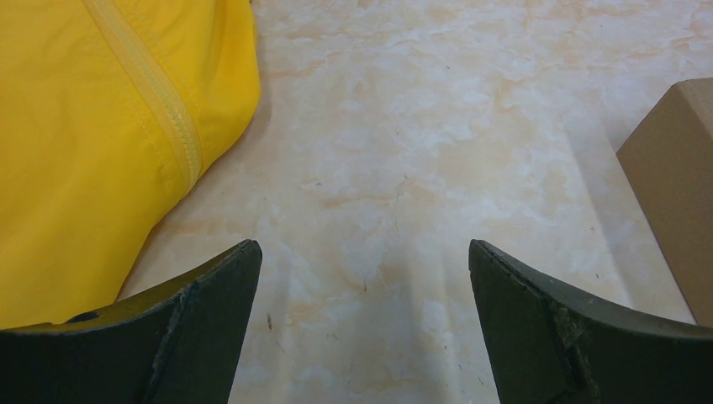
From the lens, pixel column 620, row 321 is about 71 millimetres away.
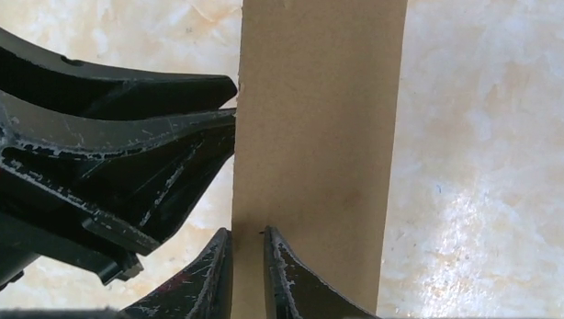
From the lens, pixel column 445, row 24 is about 315 millimetres away.
